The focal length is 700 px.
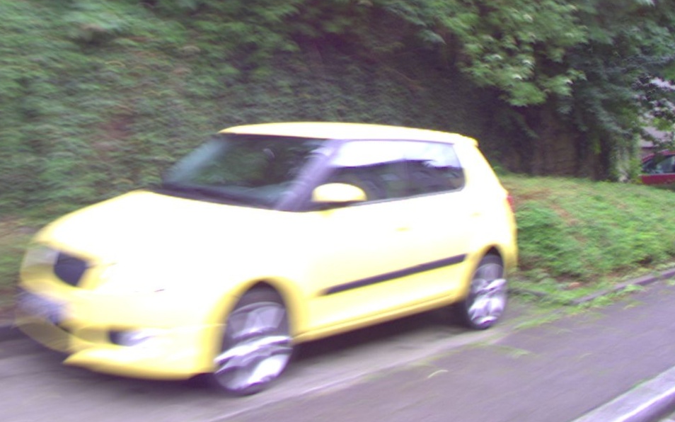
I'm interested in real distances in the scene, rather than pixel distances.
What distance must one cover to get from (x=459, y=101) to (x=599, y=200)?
2.68m

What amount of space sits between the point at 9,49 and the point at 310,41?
13.3ft

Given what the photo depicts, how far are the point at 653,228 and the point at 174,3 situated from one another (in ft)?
19.6

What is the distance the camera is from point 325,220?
168 inches

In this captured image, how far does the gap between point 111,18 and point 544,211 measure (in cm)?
488

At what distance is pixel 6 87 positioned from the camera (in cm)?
557

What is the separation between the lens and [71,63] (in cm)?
604

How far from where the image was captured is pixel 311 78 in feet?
28.1

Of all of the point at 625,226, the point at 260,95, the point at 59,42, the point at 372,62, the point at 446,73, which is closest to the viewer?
the point at 59,42

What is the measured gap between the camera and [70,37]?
19.9 ft

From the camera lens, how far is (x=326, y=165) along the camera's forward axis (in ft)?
14.3

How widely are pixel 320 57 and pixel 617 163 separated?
28.7 ft

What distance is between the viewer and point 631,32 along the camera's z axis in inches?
410

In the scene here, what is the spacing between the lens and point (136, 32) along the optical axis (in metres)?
6.64

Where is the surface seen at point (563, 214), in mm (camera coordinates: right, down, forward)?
(2322, 16, 7970)

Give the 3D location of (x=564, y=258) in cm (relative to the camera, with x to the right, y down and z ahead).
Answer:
(225, 44, 773)

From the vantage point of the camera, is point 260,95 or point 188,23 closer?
point 188,23

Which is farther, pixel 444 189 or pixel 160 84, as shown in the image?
pixel 160 84

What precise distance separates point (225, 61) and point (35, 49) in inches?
86.8

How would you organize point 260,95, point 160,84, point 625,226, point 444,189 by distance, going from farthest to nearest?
point 625,226 → point 260,95 → point 160,84 → point 444,189

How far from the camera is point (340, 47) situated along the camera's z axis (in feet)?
30.1

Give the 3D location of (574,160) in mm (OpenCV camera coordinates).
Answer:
(4339, -954, 14149)

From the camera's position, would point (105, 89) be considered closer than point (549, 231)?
Yes
